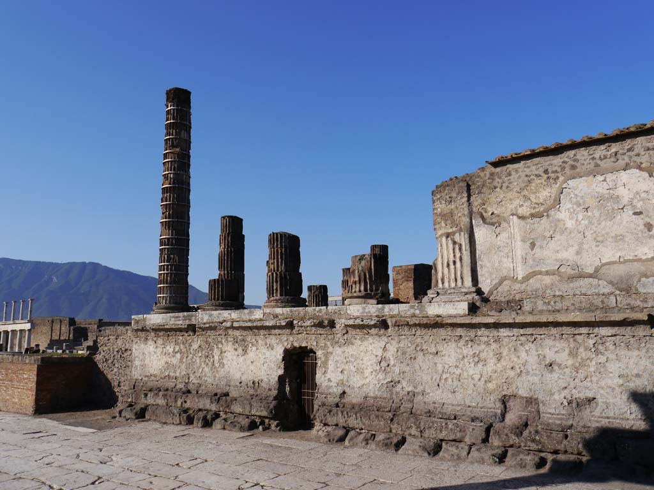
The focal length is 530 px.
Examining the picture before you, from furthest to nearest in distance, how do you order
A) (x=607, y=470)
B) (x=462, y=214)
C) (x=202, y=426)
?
(x=202, y=426), (x=462, y=214), (x=607, y=470)

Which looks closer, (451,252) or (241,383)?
(451,252)

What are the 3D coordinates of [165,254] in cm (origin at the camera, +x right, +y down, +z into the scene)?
(-424, 26, 1400)

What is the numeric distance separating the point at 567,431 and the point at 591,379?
68 cm

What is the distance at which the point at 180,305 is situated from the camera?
44.3 ft

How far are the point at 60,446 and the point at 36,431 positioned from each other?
168 cm

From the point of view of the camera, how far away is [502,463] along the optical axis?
6.39 meters

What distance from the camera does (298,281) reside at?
37.1 ft

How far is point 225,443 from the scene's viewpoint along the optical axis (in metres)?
8.26

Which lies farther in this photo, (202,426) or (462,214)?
(202,426)

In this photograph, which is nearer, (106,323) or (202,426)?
(202,426)

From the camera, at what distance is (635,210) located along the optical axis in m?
6.69

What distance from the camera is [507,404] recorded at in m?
6.80

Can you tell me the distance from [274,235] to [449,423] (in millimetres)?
5898

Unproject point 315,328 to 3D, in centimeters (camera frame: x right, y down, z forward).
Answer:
(-19, 139, 889)

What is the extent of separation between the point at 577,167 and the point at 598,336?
232 cm

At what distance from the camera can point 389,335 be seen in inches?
316

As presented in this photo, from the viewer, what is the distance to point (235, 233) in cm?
1396

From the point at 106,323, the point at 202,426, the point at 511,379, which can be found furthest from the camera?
the point at 106,323

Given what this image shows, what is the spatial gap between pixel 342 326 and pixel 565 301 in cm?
333

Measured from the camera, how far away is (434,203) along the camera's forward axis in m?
8.59

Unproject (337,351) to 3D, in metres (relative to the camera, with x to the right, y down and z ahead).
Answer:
(0.17, 1.70, 8.55)

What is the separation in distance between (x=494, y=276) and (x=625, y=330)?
1.98 m
